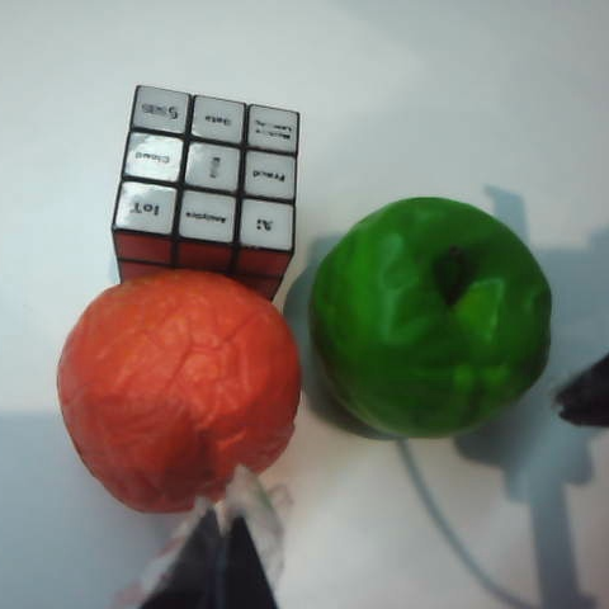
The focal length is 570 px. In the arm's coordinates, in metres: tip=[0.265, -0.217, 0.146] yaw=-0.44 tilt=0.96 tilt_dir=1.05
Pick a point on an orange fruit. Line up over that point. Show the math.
Orange fruit: at (180, 367)
Spot straight below the gripper: (204, 561)
Error right in the picture ≈ -0.011 m
Error up in the picture ≈ 0.042 m
Picture right, in the arm's axes = (cos(yaw), sin(yaw)) = (cos(-0.44), sin(-0.44)) = (0.905, -0.426)
Picture up, in the arm's axes = (-sin(yaw), cos(yaw)) = (0.426, 0.905)
Move = error right × picture right + error up × picture up = -0.011 × (0.905, -0.426) + 0.042 × (0.426, 0.905) = (0.008, 0.043) m
Target = tip + move = (0.265, -0.217) + (0.008, 0.043) = (0.273, -0.174) m
Length of the move = √(0.008² + 0.043²) = 0.044 m
Already lined up (within 0.02 m)? 0.044 ≥ 0.02, so no
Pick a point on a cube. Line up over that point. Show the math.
Cube: at (208, 176)
Spot straight below the gripper: (204, 561)
Error right in the picture ≈ -0.009 m
Error up in the picture ≈ 0.110 m
Picture right, in the arm's axes = (cos(yaw), sin(yaw)) = (cos(-0.44), sin(-0.44)) = (0.905, -0.426)
Picture up, in the arm's axes = (-sin(yaw), cos(yaw)) = (0.426, 0.905)
Move = error right × picture right + error up × picture up = -0.009 × (0.905, -0.426) + 0.110 × (0.426, 0.905) = (0.039, 0.103) m
Target = tip + move = (0.265, -0.217) + (0.039, 0.103) = (0.304, -0.114) m
Length of the move = √(0.039² + 0.103²) = 0.110 m
Already lined up (within 0.02 m)? 0.110 ≥ 0.02, so no
